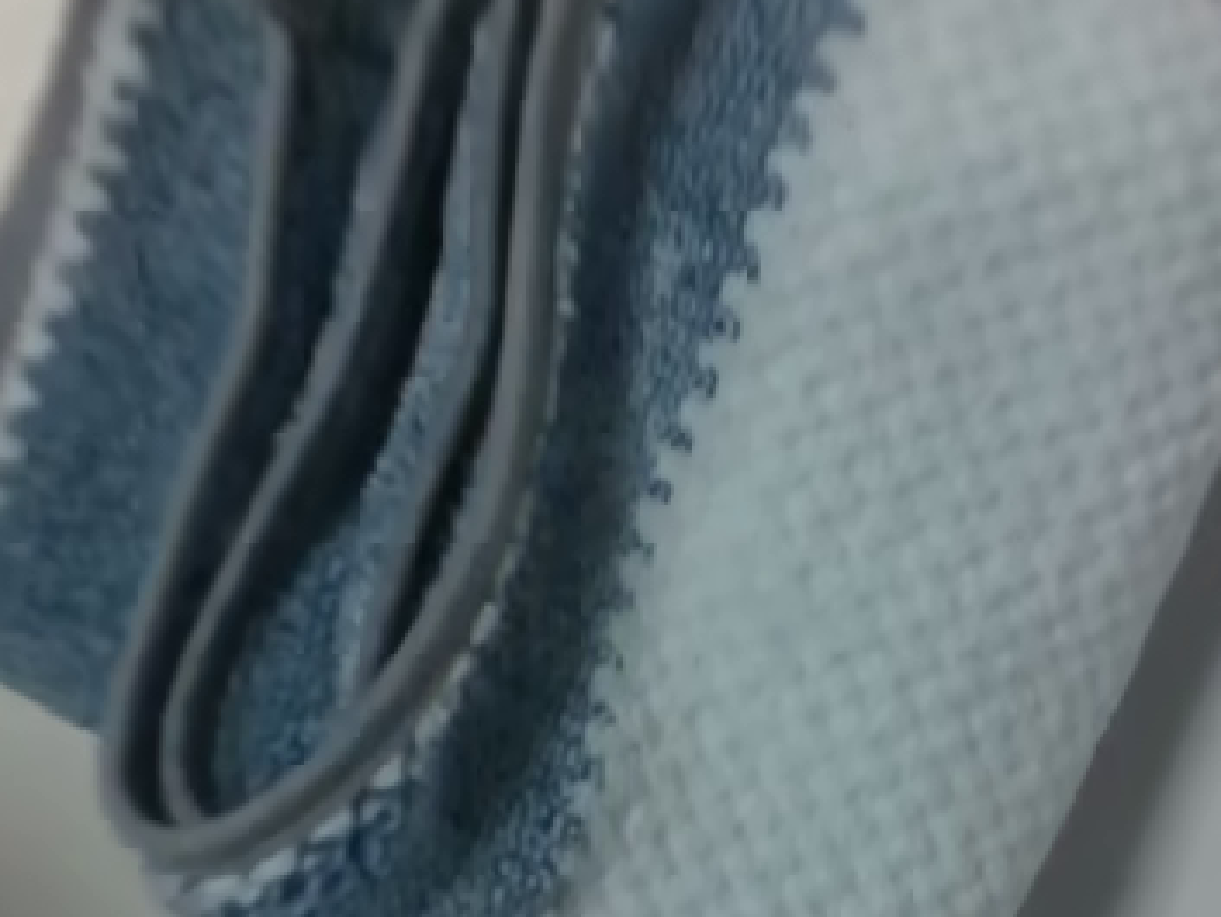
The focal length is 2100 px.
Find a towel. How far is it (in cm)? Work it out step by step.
Pixel: (586, 396)
Edge pixels: (7, 205), (1155, 599)
Size in the image = sqrt((1155 - 7)**2 + (599 - 205)**2) = 1214 px
True size ~ 17.7 cm
Depth = focal length * true size / size in the image = 2100 * 17.7 / 1214 = 30.6 cm
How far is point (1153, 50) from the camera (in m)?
0.290
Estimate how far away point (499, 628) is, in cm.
26.6
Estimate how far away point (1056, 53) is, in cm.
28.8
